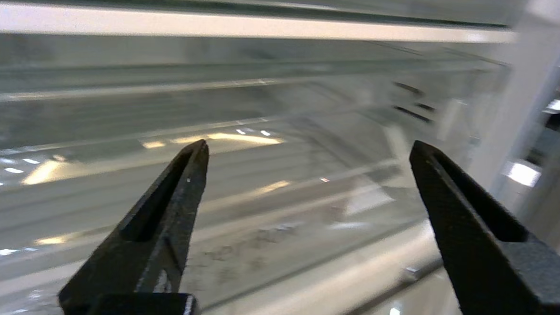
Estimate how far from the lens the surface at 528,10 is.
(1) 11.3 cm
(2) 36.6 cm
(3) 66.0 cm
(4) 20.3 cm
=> 4
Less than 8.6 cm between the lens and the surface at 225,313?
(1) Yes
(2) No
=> 2
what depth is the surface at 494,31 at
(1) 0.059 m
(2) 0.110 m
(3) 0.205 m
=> 3
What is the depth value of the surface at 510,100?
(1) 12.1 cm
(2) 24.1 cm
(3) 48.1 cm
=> 2
